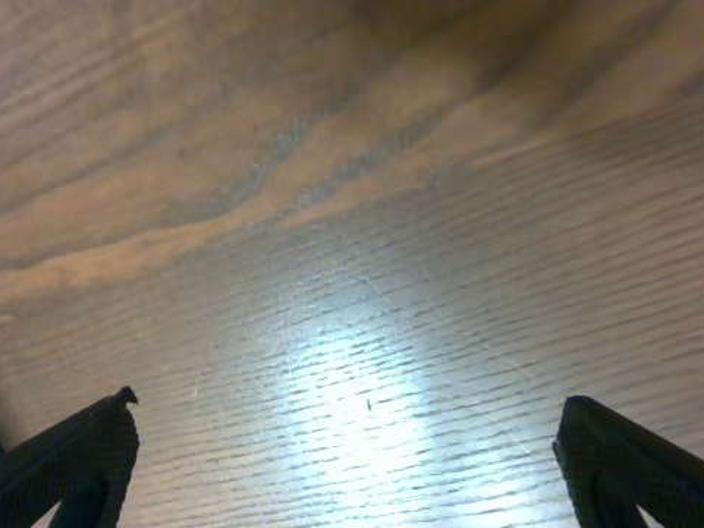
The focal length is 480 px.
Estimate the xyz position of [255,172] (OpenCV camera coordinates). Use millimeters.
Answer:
(-37, -36, 184)

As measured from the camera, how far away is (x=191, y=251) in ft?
0.645

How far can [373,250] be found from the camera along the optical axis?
184 millimetres

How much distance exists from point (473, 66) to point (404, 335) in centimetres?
10.2

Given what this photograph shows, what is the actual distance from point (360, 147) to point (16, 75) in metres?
0.146

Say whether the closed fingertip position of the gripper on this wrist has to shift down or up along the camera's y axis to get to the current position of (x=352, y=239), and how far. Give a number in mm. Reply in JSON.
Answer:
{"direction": "up", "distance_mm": 44}

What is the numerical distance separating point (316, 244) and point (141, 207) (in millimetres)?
76

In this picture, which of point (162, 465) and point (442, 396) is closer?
point (442, 396)

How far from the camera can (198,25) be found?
174 mm

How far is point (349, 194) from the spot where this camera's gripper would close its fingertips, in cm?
10.5

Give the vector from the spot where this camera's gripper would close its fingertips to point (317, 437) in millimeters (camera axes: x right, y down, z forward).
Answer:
(-13, 42, 113)

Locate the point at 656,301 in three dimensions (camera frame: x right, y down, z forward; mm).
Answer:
(109, 13, 170)

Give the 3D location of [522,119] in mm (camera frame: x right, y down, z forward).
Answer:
(59, -50, 164)

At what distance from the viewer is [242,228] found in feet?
0.625

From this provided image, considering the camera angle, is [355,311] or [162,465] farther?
[162,465]

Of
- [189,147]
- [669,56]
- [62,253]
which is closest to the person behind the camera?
[669,56]

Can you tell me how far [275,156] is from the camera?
18.1cm

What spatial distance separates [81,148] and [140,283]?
0.061 meters

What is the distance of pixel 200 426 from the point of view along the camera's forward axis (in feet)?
0.713

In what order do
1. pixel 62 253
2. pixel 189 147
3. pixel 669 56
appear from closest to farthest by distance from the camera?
pixel 669 56
pixel 189 147
pixel 62 253

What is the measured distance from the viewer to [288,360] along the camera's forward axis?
0.201 m

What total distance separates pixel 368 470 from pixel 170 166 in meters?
0.153

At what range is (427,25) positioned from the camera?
0.162 meters

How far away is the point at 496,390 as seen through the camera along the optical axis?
189 mm

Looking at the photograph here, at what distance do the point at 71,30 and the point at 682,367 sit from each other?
0.265 meters

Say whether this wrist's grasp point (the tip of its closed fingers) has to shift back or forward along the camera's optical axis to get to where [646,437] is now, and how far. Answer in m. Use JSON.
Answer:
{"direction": "back", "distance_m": 0.021}
